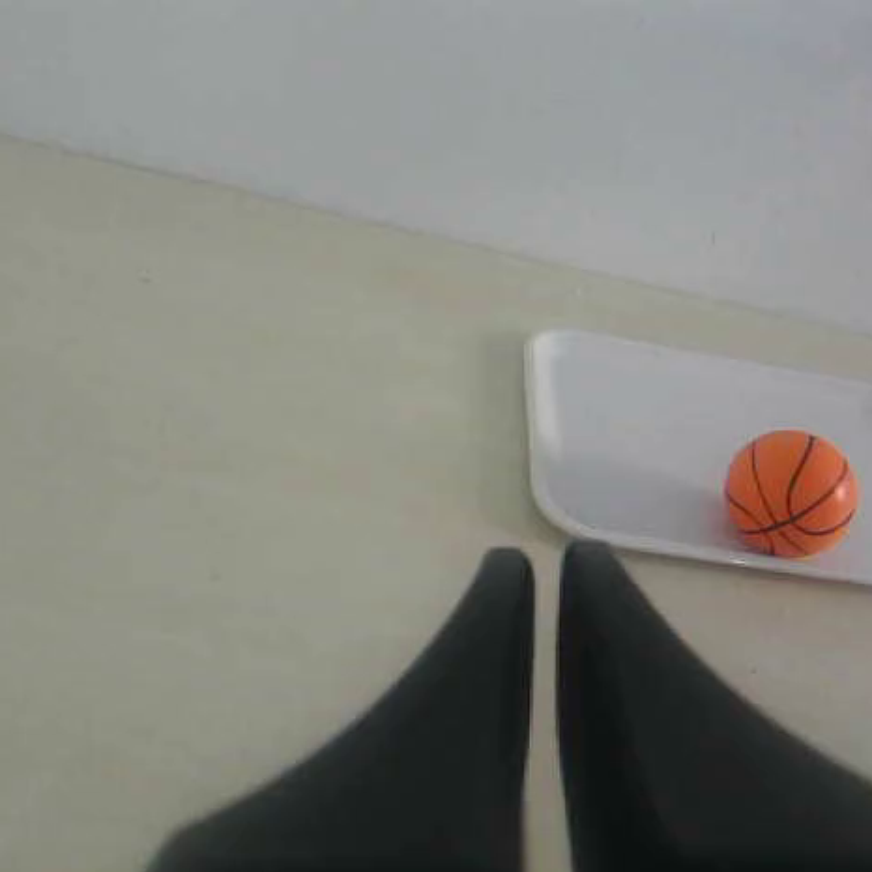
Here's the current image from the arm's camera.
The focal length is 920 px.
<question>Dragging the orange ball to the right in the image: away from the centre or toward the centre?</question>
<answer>away from the centre</answer>
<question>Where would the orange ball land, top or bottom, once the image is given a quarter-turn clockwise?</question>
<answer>bottom</answer>
